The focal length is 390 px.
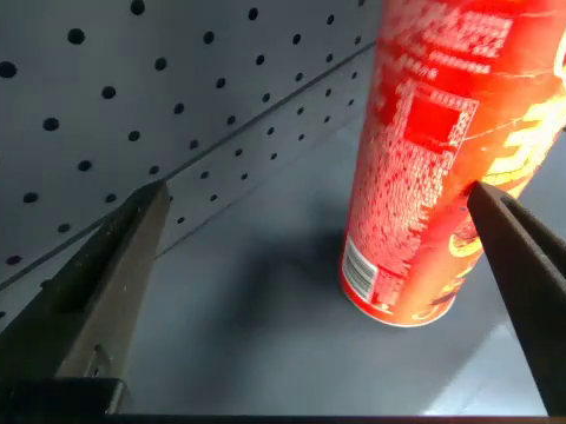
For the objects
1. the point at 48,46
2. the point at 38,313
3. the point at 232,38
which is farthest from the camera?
the point at 232,38

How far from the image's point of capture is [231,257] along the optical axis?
24.2 cm

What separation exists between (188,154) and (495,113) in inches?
5.65

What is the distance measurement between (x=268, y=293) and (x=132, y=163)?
107 millimetres

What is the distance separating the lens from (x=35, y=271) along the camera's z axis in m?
0.184

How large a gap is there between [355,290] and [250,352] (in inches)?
2.73

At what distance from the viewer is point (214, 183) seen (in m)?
0.231

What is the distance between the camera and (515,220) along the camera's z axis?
0.105 meters

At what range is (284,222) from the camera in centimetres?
25.3

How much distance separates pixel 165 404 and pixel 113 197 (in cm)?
11.1

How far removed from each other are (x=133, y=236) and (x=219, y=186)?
0.456ft

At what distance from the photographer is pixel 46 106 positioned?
0.140 meters

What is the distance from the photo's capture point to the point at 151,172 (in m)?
0.196

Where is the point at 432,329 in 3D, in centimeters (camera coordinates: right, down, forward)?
(8.5, 6.6, 21.8)

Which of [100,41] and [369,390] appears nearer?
[100,41]

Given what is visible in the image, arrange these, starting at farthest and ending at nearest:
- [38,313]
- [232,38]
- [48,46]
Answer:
[232,38] > [48,46] > [38,313]

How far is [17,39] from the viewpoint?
0.121 m

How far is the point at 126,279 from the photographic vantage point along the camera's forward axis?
3.78 inches

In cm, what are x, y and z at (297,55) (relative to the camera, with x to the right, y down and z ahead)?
(0.8, -8.4, 20.9)

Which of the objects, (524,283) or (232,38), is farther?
(232,38)

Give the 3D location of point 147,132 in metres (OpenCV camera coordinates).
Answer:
(-0.061, -0.036, 0.177)

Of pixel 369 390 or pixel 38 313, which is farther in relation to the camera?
pixel 369 390

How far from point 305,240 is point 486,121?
0.148 metres
